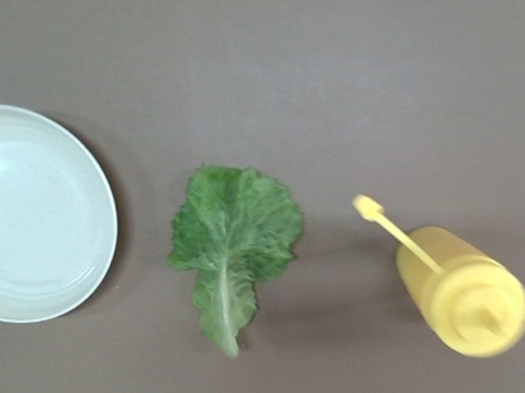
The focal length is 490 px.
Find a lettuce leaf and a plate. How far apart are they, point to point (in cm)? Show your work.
Lettuce leaf: pixel (238, 224), depth ~ 44.8 cm
Plate: pixel (20, 212), depth ~ 45.5 cm
Gap in the image plane ~ 20.9 cm
Depth gap = 45.5 - 44.8 = 0.7 cm
Total distance = sqrt(gap in the image plane**2 + depth gap**2) = sqrt(20.9**2 + 0.7**2) = 20.9 cm
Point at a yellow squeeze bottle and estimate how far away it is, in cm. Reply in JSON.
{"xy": [469, 298], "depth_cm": 29.8}
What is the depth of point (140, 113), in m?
0.44
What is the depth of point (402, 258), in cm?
42.5
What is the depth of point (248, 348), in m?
0.49
